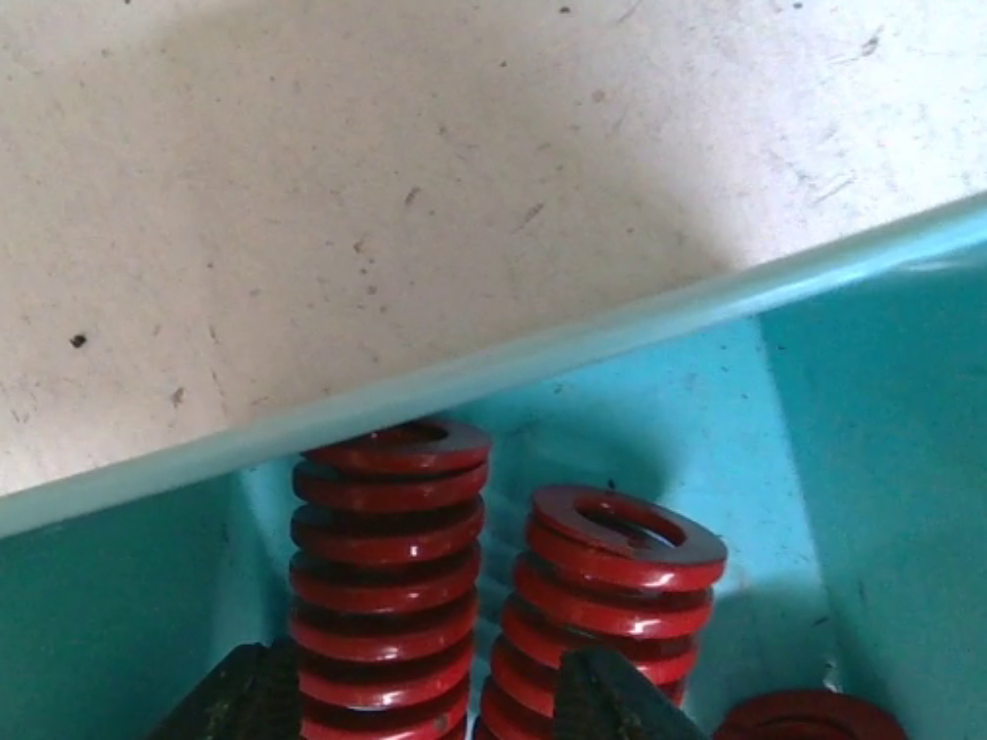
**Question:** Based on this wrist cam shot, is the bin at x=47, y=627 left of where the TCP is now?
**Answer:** yes

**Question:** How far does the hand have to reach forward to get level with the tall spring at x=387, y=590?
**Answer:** Still 1.2 centimeters.

